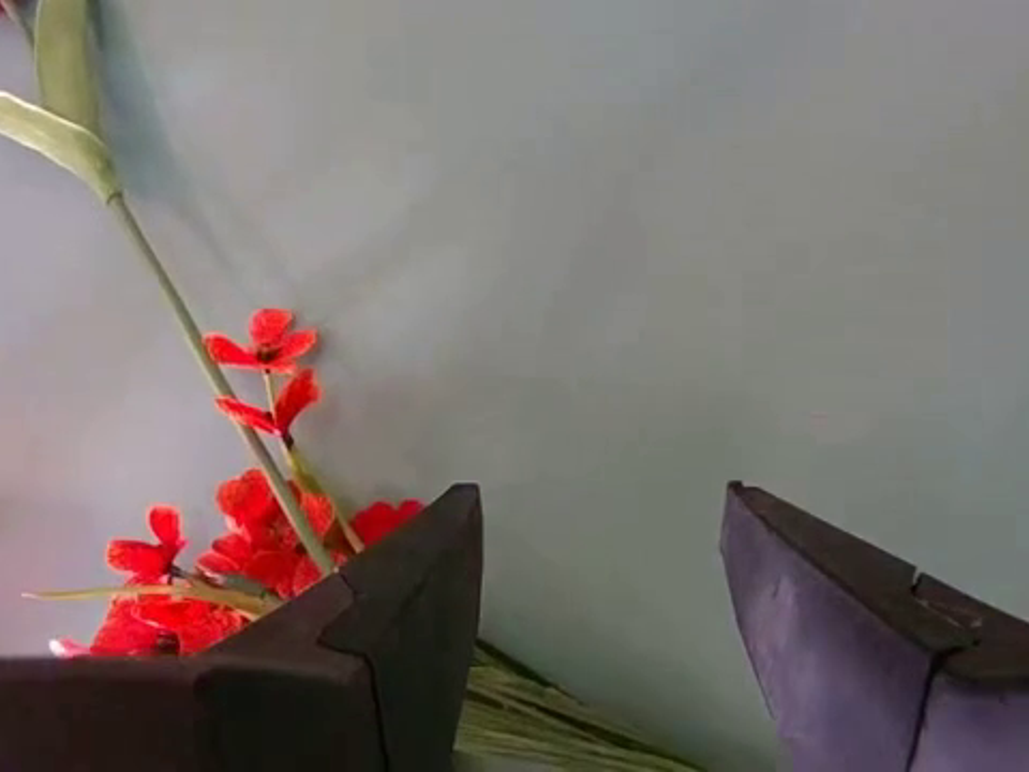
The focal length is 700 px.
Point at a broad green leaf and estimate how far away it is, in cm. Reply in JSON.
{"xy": [56, 88], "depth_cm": 24.5}
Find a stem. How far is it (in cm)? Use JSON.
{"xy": [118, 206], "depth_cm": 23.8}
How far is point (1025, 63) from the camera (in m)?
0.165
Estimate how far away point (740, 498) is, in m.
0.100
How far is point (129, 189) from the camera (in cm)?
25.5
